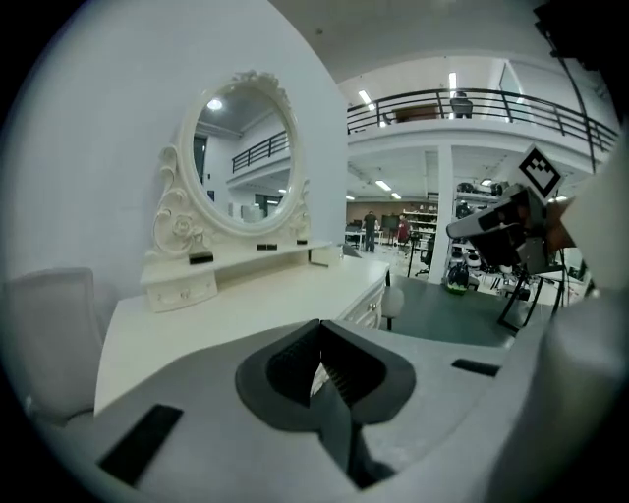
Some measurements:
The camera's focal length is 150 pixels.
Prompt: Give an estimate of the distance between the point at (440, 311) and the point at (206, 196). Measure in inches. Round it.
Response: 92in.

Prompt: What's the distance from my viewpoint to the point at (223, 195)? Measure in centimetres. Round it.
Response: 46cm.

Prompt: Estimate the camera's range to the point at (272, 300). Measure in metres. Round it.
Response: 0.37m.

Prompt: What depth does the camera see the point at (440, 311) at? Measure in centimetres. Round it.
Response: 143cm.

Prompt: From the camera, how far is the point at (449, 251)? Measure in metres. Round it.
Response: 2.07m.

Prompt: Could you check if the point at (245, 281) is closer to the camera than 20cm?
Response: No.

